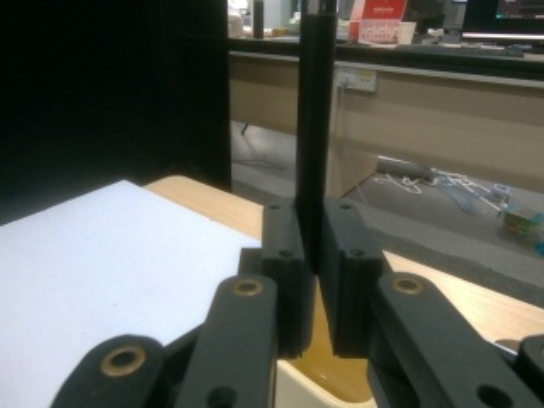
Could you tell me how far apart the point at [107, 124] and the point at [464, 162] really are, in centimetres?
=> 122.1
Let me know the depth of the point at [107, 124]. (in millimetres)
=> 1038
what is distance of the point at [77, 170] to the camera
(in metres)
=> 0.972
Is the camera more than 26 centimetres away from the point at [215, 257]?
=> Yes.
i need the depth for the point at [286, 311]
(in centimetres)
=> 7.9
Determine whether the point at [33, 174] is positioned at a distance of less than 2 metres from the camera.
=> Yes.
